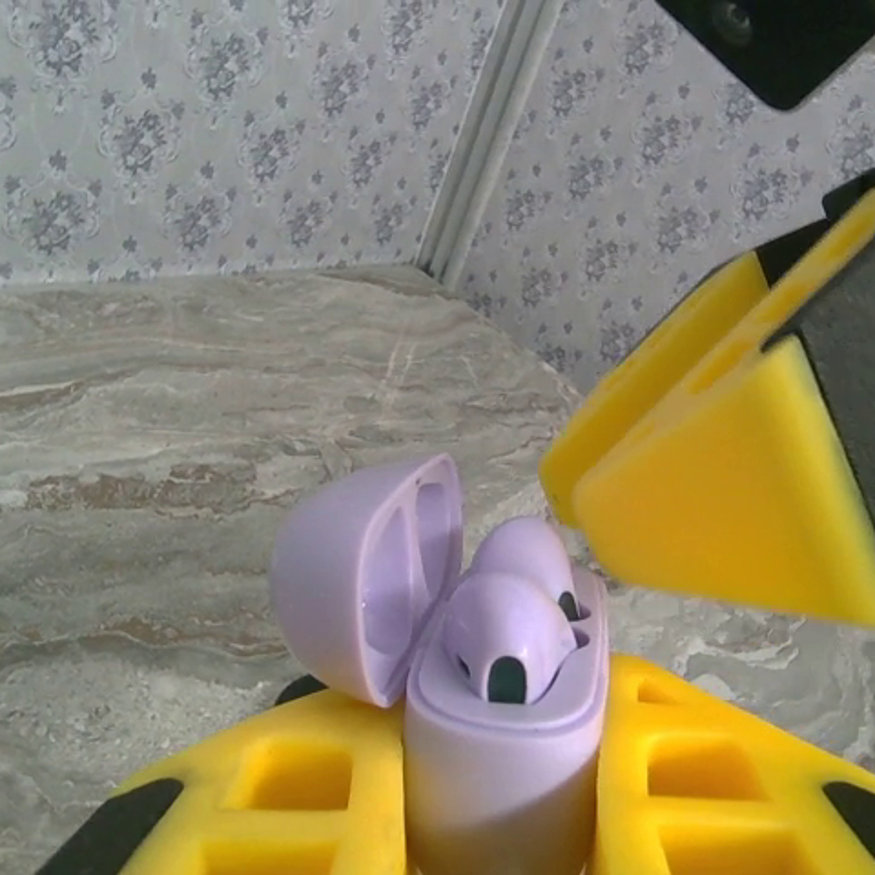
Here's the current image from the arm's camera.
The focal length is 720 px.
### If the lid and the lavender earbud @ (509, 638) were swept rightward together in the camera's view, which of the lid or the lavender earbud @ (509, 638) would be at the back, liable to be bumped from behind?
the lid

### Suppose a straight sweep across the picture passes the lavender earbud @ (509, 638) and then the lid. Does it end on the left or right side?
left

